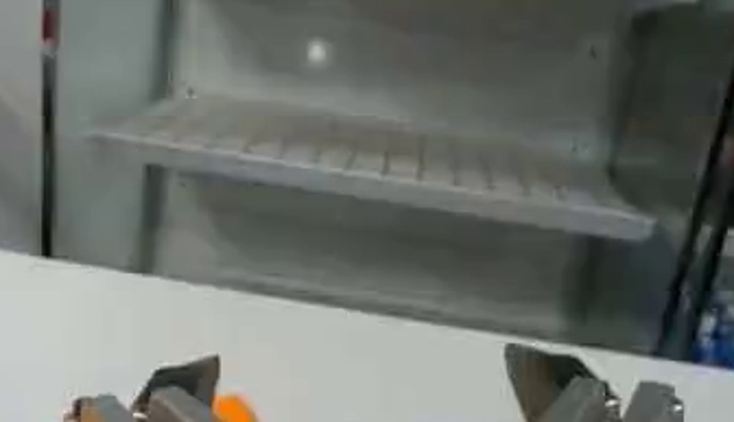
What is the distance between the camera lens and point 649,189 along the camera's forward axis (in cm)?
120.0

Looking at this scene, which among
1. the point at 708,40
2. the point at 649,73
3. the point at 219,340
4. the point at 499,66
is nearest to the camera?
the point at 219,340

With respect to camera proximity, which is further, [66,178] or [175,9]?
[175,9]

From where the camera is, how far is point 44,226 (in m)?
1.104

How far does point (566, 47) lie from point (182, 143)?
0.755m

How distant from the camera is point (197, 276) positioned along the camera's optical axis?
1586mm

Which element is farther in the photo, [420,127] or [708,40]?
[420,127]

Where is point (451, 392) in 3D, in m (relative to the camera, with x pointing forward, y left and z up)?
(0.444, -0.051, -0.111)

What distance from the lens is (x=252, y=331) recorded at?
481 mm

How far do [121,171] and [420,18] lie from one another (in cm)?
65.1

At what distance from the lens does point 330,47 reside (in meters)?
1.454

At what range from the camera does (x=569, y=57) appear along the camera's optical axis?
1.414 meters

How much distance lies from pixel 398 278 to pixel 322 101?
40.3 centimetres

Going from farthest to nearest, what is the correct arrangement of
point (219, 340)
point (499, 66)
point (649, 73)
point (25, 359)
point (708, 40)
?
point (499, 66), point (649, 73), point (708, 40), point (219, 340), point (25, 359)

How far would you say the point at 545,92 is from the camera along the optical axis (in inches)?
56.63

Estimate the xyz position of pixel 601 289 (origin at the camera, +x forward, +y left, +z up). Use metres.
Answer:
(1.368, -0.441, -0.148)

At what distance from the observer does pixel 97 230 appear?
51.24 inches

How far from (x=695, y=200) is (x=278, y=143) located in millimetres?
663

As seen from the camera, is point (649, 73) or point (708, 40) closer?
point (708, 40)

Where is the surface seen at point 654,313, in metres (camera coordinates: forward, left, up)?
(1.108, -0.437, -0.156)

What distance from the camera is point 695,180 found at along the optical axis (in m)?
1.033

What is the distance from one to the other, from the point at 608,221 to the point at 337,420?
33.10 inches

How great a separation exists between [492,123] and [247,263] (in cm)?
59.5
